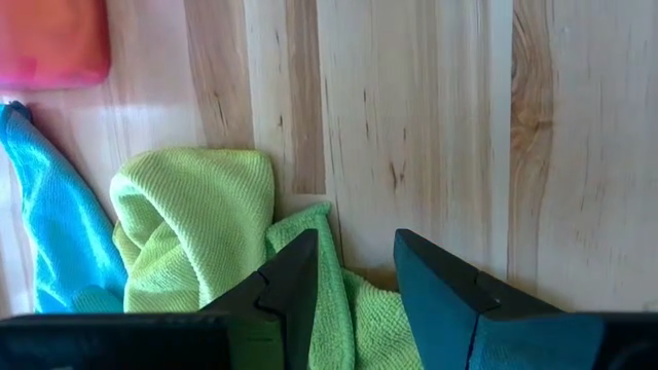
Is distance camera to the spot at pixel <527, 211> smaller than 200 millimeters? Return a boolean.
True
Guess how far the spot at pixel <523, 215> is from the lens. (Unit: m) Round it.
0.14 meters.
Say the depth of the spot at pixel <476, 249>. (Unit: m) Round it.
0.15 meters.
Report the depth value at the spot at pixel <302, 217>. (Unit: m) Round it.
0.18 meters.
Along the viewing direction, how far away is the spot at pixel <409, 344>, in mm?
146 millimeters.
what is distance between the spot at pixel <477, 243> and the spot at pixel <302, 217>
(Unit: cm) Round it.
9 centimeters.
